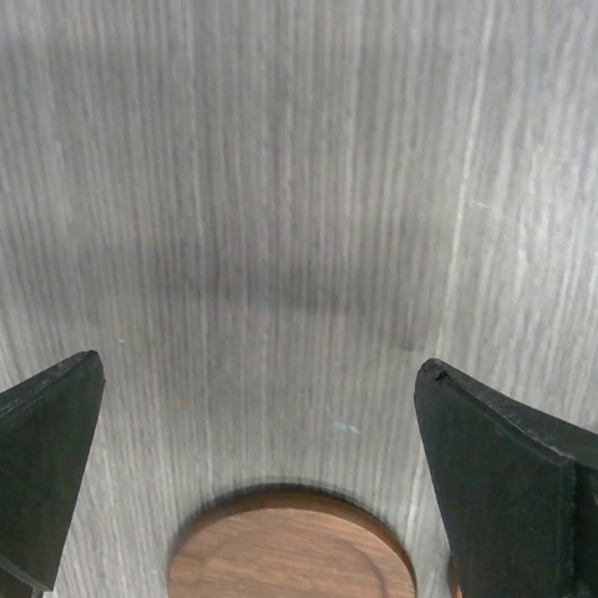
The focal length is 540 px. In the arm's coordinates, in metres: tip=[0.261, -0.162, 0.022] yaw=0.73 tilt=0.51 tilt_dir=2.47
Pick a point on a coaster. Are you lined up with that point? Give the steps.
Coaster: at (282, 545)
Where the gripper would land: (260, 350)
Offset right in the picture ~ 0.008 m
Offset up in the picture ~ -0.072 m
Picture right, in the arm's axes = (cos(yaw), sin(yaw)) = (cos(0.73), sin(0.73)) = (0.745, 0.667)
Picture up, in the arm's axes = (-sin(yaw), cos(yaw)) = (-0.667, 0.745)
Move = offset right * picture right + offset up * picture up = 0.008 * (0.745, 0.667) + (-0.072) * (-0.667, 0.745) = (0.054, -0.048) m
Target = tip + move = (0.261, -0.162) + (0.054, -0.048) = (0.315, -0.210) m
Distance to move = sqrt(0.054**2 + (-0.048)**2) = 0.072 m
Lined up (within 0.02 m)? 0.072 >= 0.02, so no
